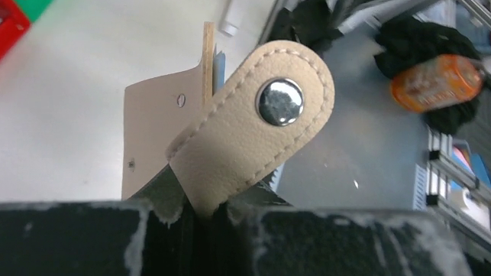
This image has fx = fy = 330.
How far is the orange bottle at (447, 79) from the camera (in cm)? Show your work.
Physical size: about 10.9 cm
Edge pixels: (440, 55), (454, 104)
Size in the image = sqrt((454 - 440)^2 + (104 - 55)^2) = 51 px
Distance = focal length * physical size / size in the image = 330 * 10.9 / 51 = 70.5 cm
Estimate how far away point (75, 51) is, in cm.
47.0
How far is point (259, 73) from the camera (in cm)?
7.1
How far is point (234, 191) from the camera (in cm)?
8.1
